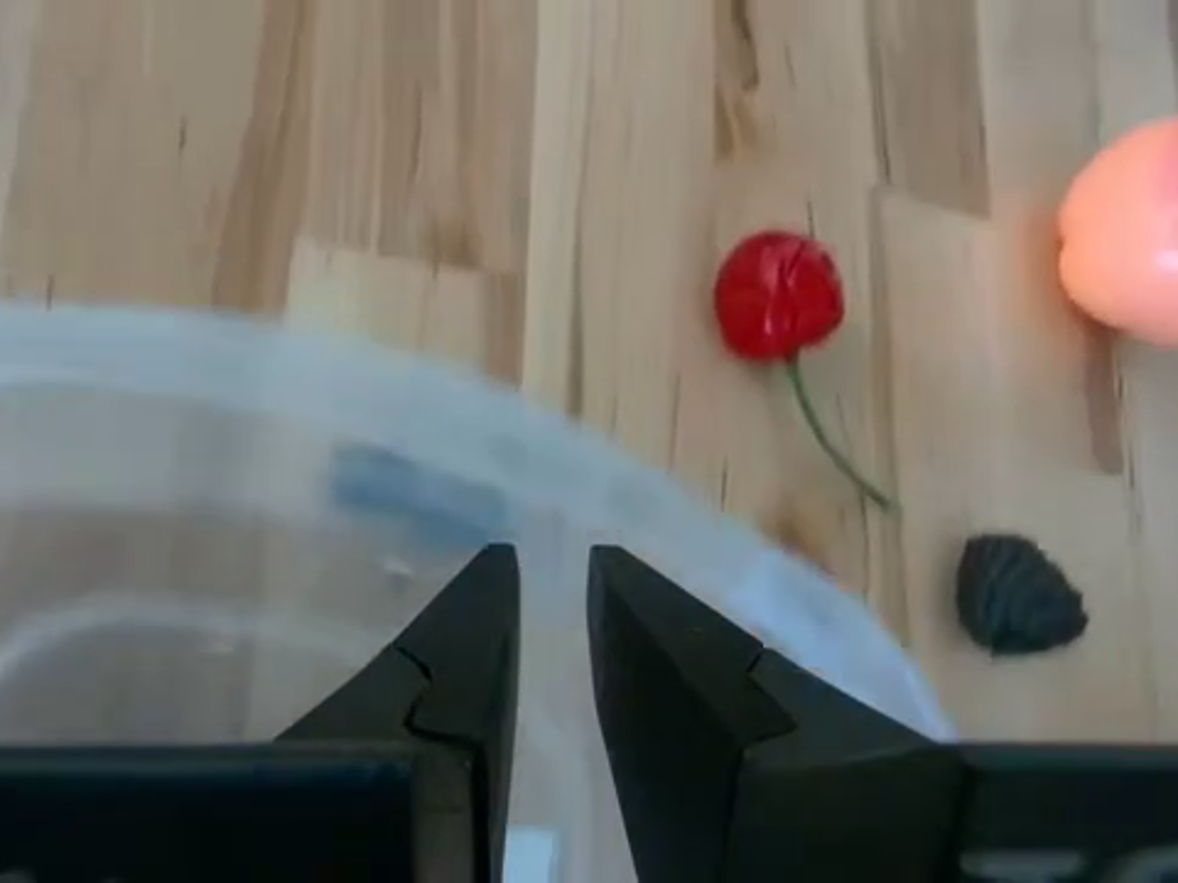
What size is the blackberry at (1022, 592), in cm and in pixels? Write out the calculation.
Physical span ≈ 2.5 cm
Endpoints: (1022, 535), (1022, 653)
Span in the image = 653 - 535 = 118 px
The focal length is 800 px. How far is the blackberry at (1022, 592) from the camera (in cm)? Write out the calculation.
Depth = focal length × physical span / span in the image = 800 × 2.5 / 118 = 16.9 cm
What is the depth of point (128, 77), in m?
0.13
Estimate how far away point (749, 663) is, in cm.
7.2
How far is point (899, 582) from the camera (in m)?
0.17
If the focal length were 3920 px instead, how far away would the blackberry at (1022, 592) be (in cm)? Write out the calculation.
Depth = focal length × physical span / span in the image = 3920 × 2.5 / 118 = 83.1 cm
